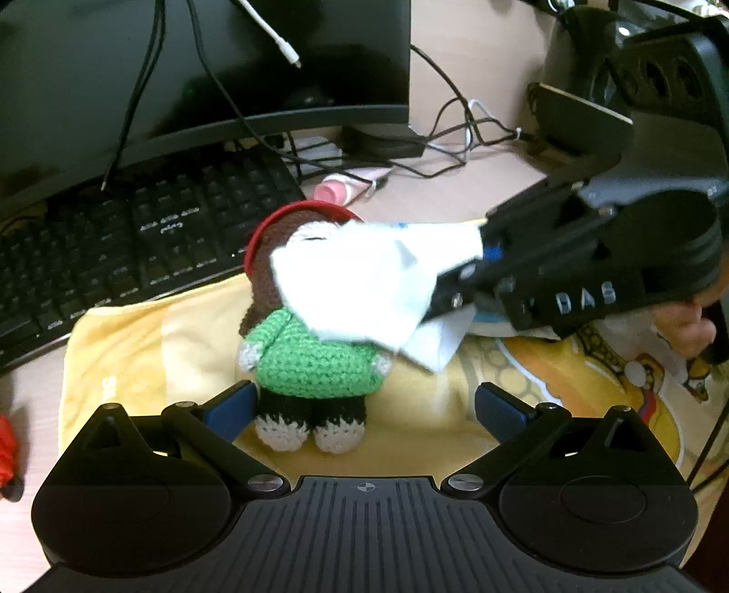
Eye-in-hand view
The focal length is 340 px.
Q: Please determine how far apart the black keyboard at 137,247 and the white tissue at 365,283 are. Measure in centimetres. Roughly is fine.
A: About 19 centimetres
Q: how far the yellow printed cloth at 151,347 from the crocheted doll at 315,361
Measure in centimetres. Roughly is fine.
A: About 13 centimetres
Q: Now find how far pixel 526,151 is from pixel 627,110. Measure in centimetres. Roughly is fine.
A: About 24 centimetres
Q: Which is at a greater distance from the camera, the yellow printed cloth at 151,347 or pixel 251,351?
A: The yellow printed cloth at 151,347
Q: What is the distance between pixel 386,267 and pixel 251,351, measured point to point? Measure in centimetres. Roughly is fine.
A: About 7 centimetres
